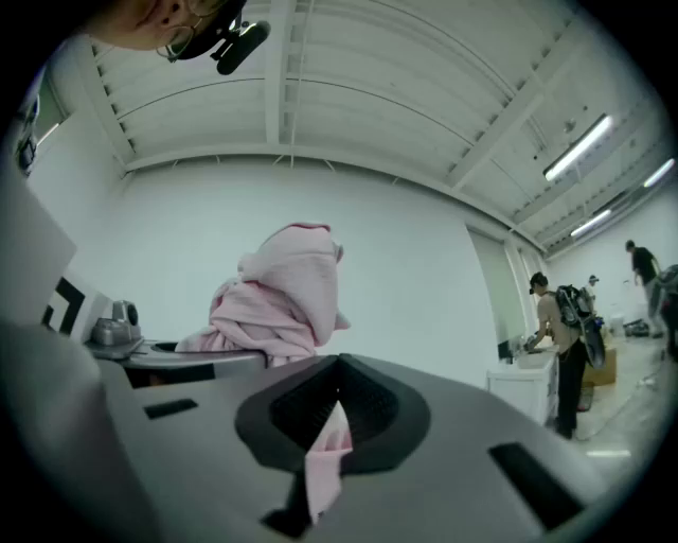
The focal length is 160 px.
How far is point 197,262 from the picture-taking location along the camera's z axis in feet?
2.39

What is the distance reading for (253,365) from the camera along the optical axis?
0.10 m

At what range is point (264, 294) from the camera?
0.13 metres

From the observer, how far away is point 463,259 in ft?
4.20

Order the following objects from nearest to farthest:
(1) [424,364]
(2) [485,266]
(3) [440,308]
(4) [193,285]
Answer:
1. (4) [193,285]
2. (1) [424,364]
3. (3) [440,308]
4. (2) [485,266]

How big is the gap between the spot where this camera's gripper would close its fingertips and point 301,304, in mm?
41

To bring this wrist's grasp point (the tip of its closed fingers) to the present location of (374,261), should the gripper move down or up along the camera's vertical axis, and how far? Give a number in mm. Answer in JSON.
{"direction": "up", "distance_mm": 123}

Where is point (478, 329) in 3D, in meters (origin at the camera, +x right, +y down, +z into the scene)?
(1.183, 0.484, 1.057)

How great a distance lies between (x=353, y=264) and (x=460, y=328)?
96.6 cm

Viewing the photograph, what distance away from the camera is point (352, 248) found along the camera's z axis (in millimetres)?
1005

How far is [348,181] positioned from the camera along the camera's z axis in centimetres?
121.4

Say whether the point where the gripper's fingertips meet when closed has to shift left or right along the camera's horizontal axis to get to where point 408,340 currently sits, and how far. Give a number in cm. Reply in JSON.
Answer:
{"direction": "right", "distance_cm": 43.3}

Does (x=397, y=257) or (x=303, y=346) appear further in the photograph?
(x=397, y=257)

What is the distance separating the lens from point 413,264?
108.9cm

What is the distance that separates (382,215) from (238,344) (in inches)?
49.06

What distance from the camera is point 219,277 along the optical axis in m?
0.74

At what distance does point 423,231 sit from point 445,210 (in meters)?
0.58

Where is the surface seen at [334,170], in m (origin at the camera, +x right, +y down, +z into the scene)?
(-0.039, -0.870, 1.226)

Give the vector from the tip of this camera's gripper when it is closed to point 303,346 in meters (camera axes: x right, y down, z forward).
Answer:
(-0.023, 0.010, 0.021)

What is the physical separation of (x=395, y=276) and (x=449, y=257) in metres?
0.65

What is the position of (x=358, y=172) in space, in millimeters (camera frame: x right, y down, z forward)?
(179, -903, 1300)

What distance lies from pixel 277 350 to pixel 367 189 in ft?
4.53

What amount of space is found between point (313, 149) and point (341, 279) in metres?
1.00

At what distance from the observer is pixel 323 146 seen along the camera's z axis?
3.686 feet

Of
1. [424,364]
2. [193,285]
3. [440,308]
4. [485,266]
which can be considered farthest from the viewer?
[485,266]

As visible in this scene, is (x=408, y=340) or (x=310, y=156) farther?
(x=310, y=156)
